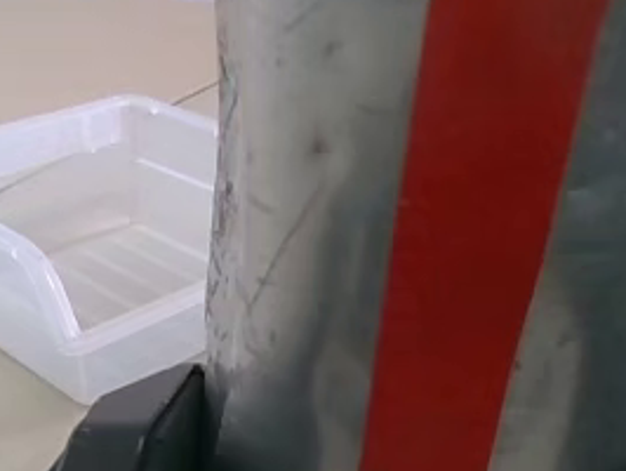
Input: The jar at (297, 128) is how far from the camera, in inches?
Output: 2.6 in
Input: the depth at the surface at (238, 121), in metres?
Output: 0.070 m
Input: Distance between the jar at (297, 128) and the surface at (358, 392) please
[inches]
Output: 0.8 in
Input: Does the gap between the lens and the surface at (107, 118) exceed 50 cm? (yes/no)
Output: no
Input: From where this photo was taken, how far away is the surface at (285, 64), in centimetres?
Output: 6.5 cm
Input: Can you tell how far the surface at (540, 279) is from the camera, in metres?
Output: 0.064 m
